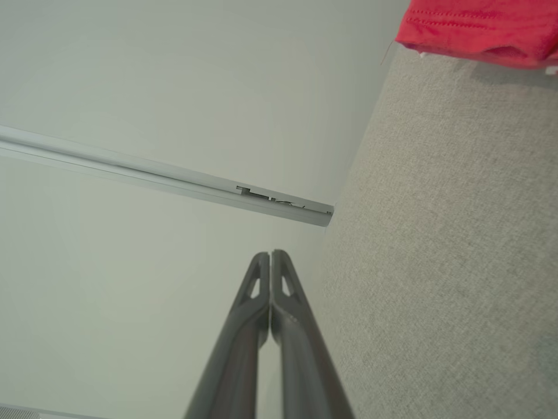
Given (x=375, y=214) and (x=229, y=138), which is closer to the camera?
(x=375, y=214)

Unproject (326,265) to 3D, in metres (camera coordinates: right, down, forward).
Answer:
(0.062, 0.074, 0.377)

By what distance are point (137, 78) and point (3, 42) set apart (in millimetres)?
278

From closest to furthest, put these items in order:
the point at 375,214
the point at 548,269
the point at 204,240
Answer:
the point at 548,269 < the point at 375,214 < the point at 204,240

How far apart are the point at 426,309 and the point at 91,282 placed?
0.870 meters

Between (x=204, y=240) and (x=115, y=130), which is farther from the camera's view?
(x=204, y=240)

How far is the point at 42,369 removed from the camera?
85.9cm

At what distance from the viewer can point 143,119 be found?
646 mm

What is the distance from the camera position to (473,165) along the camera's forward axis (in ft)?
0.613

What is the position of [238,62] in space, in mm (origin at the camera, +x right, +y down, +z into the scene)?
(-87, -309, 624)

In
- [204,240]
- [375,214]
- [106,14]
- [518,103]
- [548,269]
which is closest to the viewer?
[548,269]

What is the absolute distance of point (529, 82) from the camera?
16.6 cm

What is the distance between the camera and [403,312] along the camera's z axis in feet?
0.675

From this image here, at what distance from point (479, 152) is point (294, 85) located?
525 mm

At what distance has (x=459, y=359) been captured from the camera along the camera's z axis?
0.155 m

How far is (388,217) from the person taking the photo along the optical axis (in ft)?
0.864

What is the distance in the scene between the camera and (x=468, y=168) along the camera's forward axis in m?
0.190

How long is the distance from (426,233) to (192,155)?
1.919 feet

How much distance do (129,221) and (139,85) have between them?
0.324m

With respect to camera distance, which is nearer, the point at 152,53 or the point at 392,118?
the point at 392,118

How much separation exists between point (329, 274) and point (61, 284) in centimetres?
80.6

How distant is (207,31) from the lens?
1.967 feet

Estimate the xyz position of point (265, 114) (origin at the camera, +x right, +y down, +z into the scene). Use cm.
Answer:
(-3.2, -21.3, 66.3)
